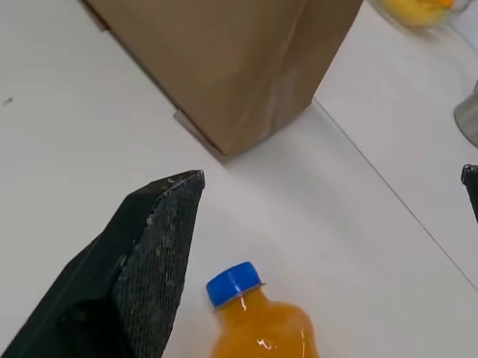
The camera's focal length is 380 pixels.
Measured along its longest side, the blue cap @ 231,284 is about 0.03 m.
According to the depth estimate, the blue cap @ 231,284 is 0.19 m from the camera.
